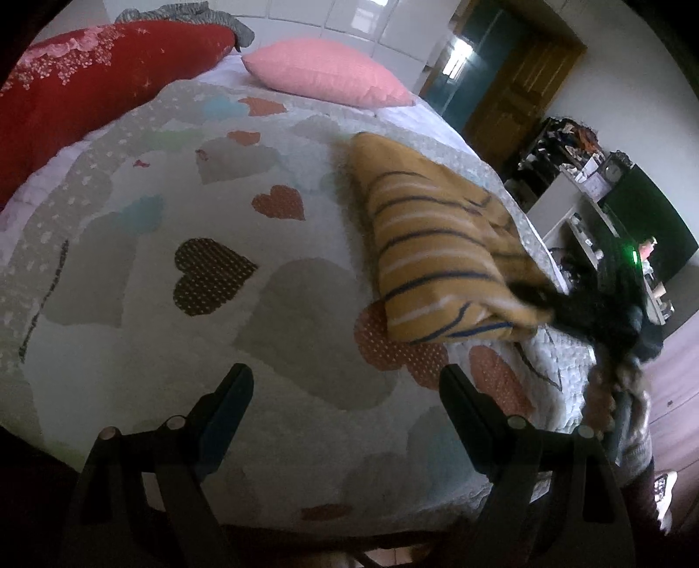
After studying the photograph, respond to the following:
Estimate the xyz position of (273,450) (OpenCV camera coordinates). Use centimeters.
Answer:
(-4.4, 9.5, 13.8)

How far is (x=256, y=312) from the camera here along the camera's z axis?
18.7 centimetres

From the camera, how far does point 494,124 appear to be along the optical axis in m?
2.17

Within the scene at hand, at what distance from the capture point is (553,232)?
137.2 cm

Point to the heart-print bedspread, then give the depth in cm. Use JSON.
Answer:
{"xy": [175, 184], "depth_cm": 23.4}

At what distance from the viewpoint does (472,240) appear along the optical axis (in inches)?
8.60

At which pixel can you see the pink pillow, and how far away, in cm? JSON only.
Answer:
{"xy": [328, 72], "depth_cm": 44.9}

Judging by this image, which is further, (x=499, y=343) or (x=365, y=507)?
(x=499, y=343)

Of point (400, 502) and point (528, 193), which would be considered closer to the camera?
point (400, 502)

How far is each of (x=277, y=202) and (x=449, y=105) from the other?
335.3cm

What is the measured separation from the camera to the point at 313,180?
1.011 feet

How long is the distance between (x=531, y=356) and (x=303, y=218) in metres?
0.31

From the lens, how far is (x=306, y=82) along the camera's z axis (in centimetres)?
46.3

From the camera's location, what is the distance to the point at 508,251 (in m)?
0.25

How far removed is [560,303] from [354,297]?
224 mm

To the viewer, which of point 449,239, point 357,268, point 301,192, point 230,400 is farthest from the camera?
point 301,192

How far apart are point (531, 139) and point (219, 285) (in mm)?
2770

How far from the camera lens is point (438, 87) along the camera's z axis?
229.6 centimetres

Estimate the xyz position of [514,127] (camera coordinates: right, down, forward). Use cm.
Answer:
(168.2, -166.0, 191.9)
